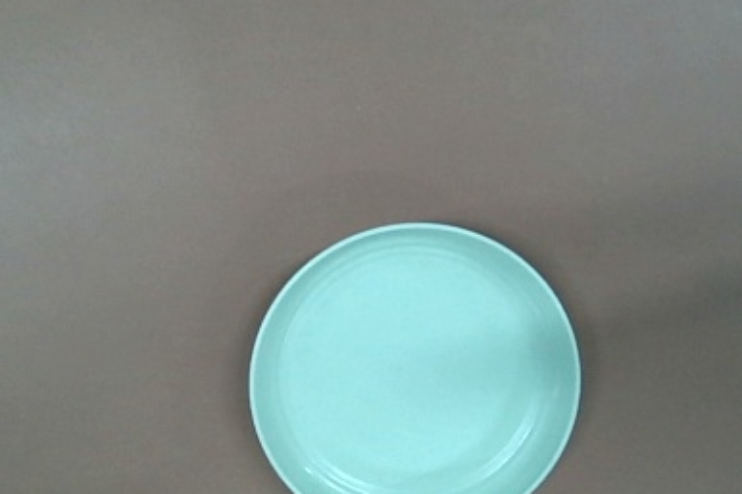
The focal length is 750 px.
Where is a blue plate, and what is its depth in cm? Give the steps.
Pixel: (418, 370)
Opposite edges: (250, 381), (579, 381)
Span in the image = 579 - 250 = 329 px
Real span: about 19.8 cm
Depth = focal length * real span / span in the image = 750 * 19.8 / 329 = 45.1 cm
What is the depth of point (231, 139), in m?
0.44
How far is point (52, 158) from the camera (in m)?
0.45
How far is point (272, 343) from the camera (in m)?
0.45
